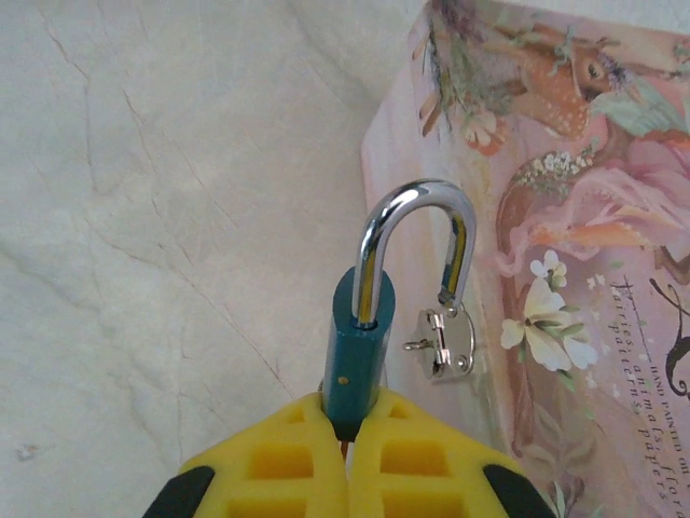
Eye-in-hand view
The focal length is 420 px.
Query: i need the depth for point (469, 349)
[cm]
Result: Approximately 11 cm.
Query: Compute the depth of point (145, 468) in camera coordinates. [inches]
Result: About 6 in.
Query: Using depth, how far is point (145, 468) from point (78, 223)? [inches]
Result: Looks like 4 in.
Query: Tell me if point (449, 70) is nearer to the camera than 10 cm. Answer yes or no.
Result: no
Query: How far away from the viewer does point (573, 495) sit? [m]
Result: I'd estimate 0.11 m.
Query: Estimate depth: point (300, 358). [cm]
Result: Its depth is about 19 cm.
